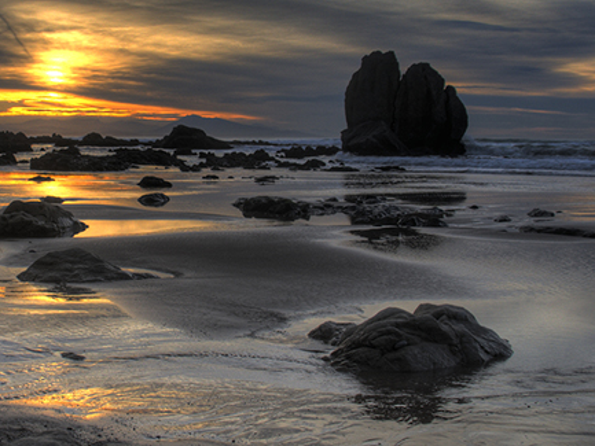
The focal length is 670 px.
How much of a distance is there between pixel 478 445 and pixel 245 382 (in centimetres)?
180

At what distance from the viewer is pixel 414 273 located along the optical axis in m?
11.4

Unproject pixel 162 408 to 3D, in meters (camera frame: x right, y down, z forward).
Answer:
(-0.98, 1.31, 4.93)

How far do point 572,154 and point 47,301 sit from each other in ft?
184

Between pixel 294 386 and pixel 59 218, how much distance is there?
9.89 meters

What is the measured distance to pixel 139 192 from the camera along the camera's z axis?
25280mm

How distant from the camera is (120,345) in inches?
257

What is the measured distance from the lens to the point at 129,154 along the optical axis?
47336mm

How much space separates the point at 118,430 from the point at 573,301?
7.22 m

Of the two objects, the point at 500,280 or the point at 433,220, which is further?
the point at 433,220

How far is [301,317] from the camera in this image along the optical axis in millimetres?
8365

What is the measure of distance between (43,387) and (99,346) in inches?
52.5

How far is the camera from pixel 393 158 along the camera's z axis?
6280 centimetres

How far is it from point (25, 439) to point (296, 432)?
1.75 meters

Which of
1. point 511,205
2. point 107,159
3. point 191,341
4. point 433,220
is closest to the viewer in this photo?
point 191,341

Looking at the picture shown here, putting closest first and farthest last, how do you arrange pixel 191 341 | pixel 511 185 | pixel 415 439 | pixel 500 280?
pixel 415 439 → pixel 191 341 → pixel 500 280 → pixel 511 185

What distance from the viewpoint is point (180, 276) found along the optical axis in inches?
402

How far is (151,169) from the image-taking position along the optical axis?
4113cm

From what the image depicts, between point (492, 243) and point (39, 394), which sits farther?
point (492, 243)

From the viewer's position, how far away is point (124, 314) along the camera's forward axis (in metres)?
7.72

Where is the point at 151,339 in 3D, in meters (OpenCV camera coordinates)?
(-1.48, 1.16, 6.82)

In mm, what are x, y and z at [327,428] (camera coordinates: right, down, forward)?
(163, 1363, 4879)
